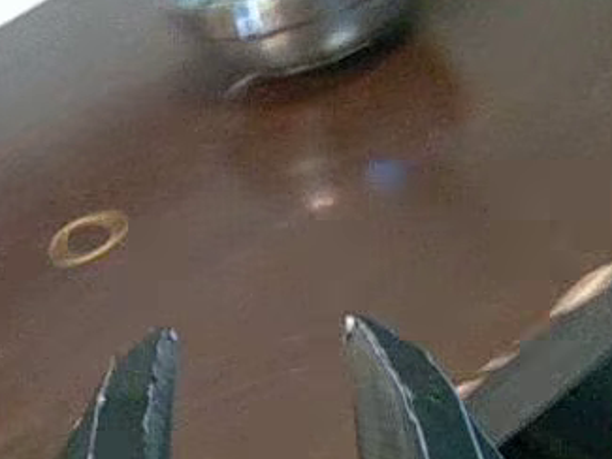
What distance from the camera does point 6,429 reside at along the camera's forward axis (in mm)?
313

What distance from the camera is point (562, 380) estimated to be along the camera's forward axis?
0.29 meters

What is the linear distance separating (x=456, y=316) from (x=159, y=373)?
0.22m

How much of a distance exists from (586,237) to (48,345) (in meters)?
0.24

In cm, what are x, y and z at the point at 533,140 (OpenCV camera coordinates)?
(10.5, -4.2, 38.0)

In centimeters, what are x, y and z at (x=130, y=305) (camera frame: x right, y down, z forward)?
(-8.4, 3.6, 36.0)

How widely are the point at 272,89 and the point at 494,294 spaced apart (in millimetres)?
230

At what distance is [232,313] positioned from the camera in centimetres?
33.6

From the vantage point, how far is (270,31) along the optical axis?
16.99 inches

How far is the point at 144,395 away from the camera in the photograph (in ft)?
0.29

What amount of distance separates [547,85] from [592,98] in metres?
0.03

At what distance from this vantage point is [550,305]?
29.7cm

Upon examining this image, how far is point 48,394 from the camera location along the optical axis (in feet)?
1.06

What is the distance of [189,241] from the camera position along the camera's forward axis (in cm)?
38.8

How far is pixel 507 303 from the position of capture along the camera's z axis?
0.30 m

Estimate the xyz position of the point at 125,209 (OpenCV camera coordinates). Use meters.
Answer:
(-0.103, -0.012, 0.428)
